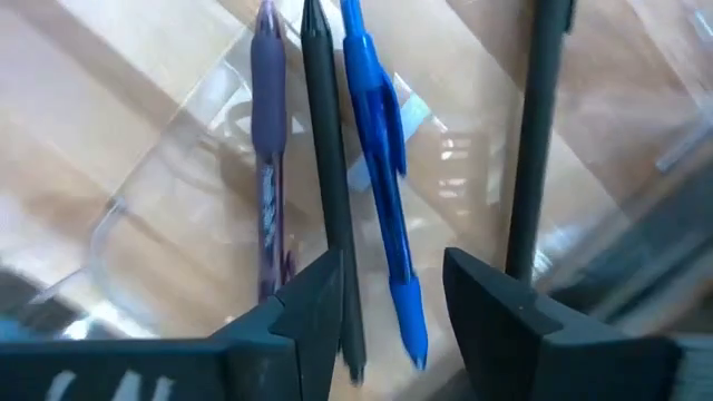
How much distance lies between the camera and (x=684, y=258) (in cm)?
15.0

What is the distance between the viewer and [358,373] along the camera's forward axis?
0.15 meters

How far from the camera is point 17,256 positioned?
0.451 ft

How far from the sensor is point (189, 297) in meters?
0.15

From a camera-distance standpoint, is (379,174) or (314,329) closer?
(314,329)

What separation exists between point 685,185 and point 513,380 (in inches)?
5.25

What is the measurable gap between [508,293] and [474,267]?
0.049 feet

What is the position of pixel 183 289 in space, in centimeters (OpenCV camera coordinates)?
(-7.3, 3.5, 14.6)

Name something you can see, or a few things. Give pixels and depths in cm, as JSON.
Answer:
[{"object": "blue pen", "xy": [379, 145], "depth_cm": 12.4}, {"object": "purple pen", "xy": [267, 145], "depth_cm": 12.2}, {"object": "black pen", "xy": [326, 167], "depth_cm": 12.4}]

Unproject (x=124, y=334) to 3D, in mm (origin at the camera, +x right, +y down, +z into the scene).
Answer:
(-100, 56, 150)

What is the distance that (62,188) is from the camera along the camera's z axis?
131 mm

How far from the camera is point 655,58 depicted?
0.425ft

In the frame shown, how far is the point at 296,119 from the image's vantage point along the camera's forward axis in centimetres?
12.9

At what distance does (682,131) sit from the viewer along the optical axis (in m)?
0.14

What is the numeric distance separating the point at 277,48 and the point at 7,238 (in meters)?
0.13

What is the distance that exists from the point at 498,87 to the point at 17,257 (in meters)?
0.19

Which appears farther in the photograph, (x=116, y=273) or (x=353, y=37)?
(x=116, y=273)

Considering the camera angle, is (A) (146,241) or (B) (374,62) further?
(A) (146,241)
